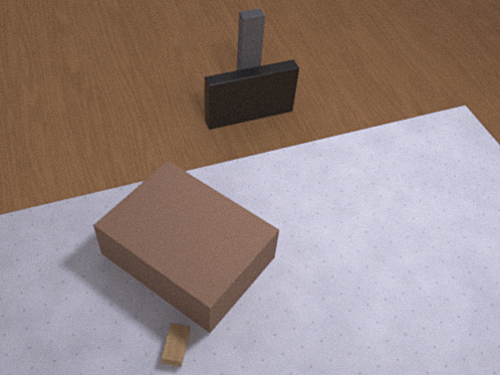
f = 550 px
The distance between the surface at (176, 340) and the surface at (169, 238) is 15.1cm.
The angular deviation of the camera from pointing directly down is 40 degrees.
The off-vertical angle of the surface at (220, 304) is 1 degree.
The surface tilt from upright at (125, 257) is 0 degrees.
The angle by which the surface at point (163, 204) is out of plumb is 90 degrees.
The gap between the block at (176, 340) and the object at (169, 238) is 1.5cm.
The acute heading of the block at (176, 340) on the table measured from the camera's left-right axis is 81 degrees.
